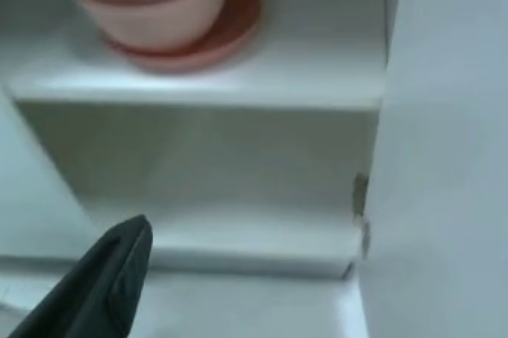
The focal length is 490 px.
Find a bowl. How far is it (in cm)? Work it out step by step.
Position in the image: (153, 11)
Endpoints: (89, 13), (218, 13)
Size in the image = 218 - 89 = 129 px
True size ~ 10.8 cm
Depth = focal length * true size / size in the image = 490 * 10.8 / 129 = 41.0 cm
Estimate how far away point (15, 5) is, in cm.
50.0
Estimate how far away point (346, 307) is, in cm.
76.0
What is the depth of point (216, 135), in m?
0.766
